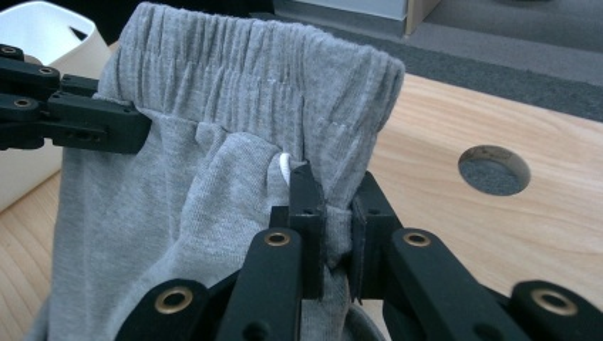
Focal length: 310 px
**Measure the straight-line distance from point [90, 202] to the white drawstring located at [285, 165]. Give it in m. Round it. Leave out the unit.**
0.11

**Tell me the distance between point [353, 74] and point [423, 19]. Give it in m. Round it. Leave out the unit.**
1.62

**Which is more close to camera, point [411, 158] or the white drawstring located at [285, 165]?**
white drawstring located at [285, 165]

